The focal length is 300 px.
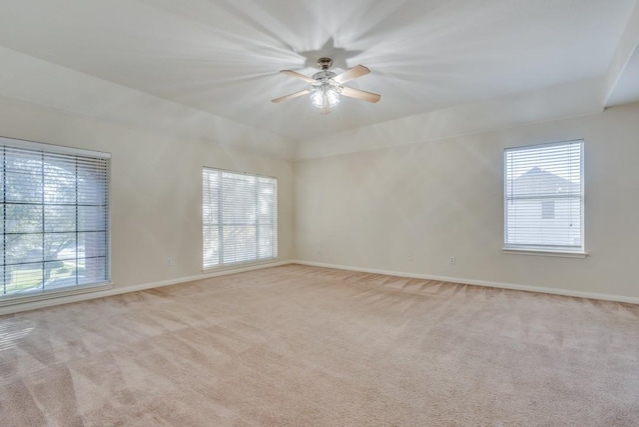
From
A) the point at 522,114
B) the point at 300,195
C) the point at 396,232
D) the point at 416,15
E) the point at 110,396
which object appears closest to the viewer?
the point at 110,396

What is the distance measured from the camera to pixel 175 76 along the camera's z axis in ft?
12.0

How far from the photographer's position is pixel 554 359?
2.37 m

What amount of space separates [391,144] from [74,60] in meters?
4.70

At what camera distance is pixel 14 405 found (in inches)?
70.9

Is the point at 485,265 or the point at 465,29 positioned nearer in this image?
the point at 465,29

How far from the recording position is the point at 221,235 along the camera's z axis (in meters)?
5.73

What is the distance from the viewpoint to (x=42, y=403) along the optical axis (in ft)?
5.99

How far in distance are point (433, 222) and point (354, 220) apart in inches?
62.6

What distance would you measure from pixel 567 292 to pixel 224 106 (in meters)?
5.62

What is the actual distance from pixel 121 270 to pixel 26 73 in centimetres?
259

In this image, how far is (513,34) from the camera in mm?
2844

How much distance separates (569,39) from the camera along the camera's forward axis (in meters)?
2.92

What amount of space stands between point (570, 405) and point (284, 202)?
232 inches

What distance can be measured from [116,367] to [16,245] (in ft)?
8.20

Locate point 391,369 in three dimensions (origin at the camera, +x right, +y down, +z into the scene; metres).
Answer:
(0.53, 1.14, 2.22)

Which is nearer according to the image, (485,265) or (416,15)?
(416,15)

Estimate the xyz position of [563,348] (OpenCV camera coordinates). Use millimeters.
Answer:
(2056, 1135, 2562)

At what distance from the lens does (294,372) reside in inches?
86.1

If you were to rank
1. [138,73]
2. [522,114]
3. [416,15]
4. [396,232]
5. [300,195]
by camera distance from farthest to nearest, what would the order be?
[300,195], [396,232], [522,114], [138,73], [416,15]

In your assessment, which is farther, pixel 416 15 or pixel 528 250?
pixel 528 250

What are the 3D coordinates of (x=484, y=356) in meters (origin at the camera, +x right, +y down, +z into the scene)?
(1.32, 1.14, 2.42)

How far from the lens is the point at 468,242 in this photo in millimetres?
4945
